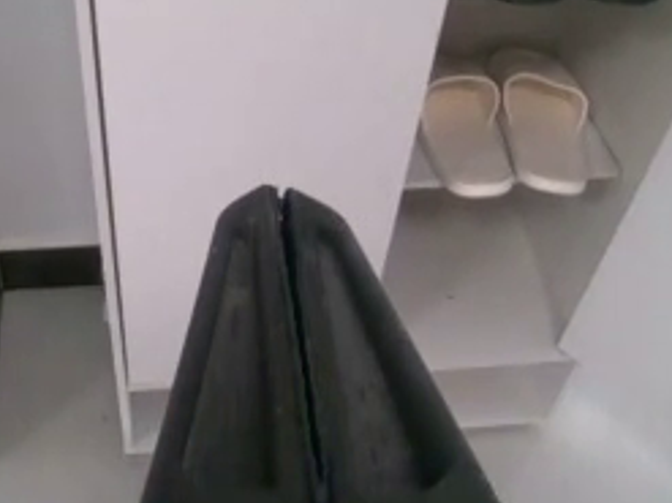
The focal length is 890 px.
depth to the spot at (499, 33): 115 cm
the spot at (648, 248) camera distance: 100 cm
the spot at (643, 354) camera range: 108 cm
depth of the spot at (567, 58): 114 cm
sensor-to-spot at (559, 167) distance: 102 cm
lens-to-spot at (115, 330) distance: 95 cm
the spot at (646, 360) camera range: 108 cm
